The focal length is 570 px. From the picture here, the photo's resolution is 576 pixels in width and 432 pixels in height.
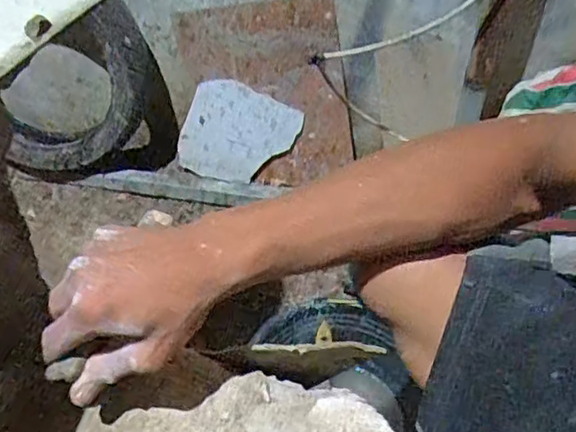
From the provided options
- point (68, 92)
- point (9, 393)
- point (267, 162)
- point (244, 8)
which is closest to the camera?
point (9, 393)

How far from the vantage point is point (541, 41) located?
95.2 centimetres

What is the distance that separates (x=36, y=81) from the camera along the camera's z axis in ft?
4.719

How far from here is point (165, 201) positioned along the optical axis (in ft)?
4.389

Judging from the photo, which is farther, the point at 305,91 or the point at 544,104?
the point at 305,91

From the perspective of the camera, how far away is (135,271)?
372mm

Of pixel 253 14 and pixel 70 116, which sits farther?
pixel 70 116

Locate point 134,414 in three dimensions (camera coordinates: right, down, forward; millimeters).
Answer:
(-116, 150, 431)

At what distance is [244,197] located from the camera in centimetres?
125.8

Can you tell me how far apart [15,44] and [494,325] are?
0.386 meters

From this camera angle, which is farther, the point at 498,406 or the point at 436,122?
the point at 436,122

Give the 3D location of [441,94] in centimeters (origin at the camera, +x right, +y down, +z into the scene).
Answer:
(35.9, -28.5, 134.2)

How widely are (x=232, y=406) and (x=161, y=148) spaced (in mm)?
1060

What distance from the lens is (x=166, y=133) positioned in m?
1.440

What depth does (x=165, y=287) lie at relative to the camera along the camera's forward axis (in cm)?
37.3

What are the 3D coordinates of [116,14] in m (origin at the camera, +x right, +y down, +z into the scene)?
(-0.371, -0.435, 1.235)

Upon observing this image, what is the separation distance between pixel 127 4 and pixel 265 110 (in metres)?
0.380

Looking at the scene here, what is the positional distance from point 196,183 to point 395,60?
512 mm

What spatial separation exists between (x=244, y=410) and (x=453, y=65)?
3.182 feet

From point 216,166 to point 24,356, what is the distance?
1001mm

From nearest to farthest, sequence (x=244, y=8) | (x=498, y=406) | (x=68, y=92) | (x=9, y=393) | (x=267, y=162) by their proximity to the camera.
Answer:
(x=9, y=393)
(x=498, y=406)
(x=244, y=8)
(x=267, y=162)
(x=68, y=92)

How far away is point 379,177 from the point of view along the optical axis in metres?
0.406

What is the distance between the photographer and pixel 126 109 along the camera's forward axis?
1.293 m
